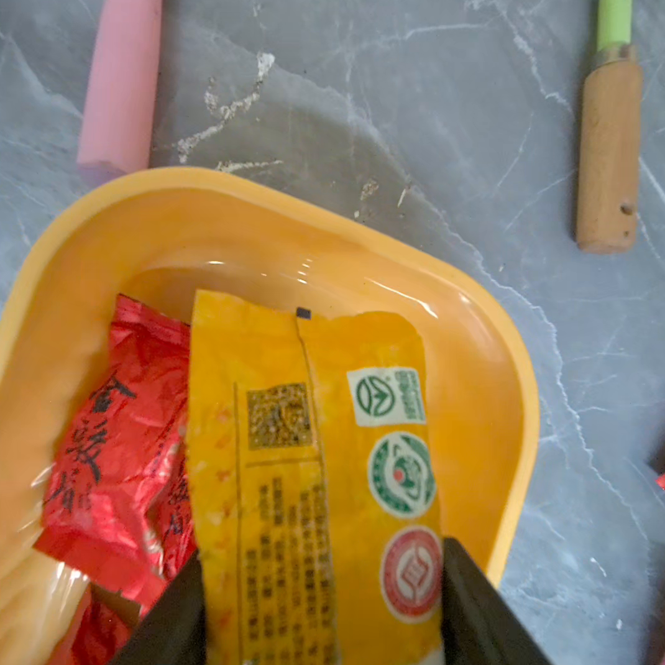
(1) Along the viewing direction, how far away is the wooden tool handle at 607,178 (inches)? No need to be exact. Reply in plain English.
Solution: The wooden tool handle at 607,178 sits 7 in from the camera.
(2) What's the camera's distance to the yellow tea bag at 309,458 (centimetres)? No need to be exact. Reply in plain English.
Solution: Relative to the camera, the yellow tea bag at 309,458 sits at a depth of 8 cm.
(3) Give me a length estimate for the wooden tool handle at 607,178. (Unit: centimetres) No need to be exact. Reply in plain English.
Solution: Tip to tip, the wooden tool handle at 607,178 measures about 9 cm.
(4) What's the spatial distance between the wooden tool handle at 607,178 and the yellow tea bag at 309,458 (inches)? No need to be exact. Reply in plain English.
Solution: From the wooden tool handle at 607,178 to the yellow tea bag at 309,458 it is 8 in.
